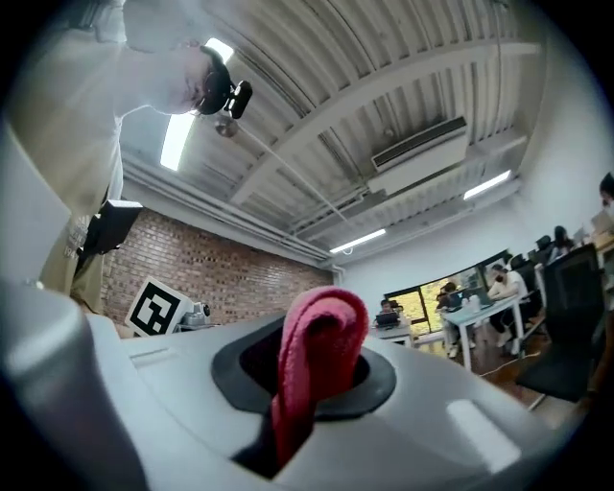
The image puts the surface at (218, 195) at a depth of 2.03 metres.
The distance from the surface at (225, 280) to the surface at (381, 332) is 2.33 metres.
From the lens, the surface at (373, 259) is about 3.89 metres away.
